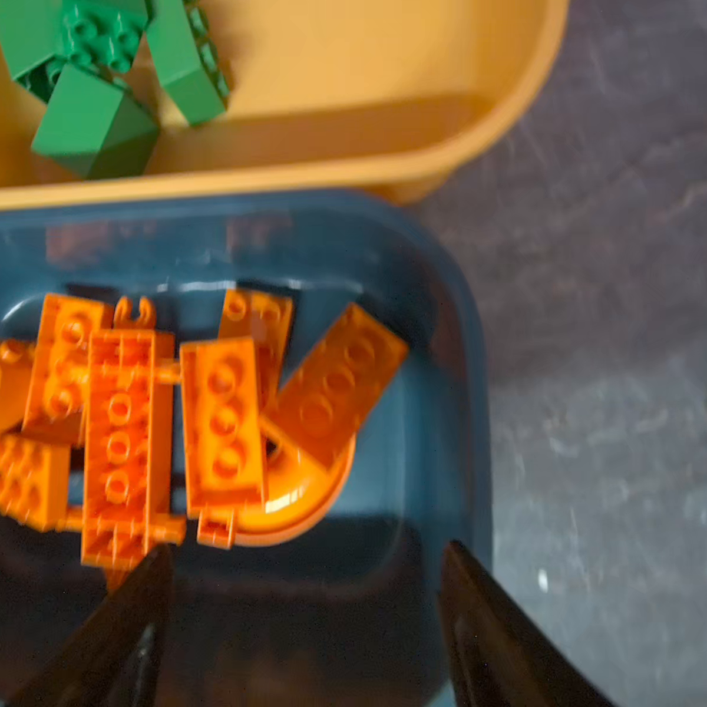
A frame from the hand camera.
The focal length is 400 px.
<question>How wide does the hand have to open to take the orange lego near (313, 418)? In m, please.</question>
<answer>approx. 0.033 m</answer>
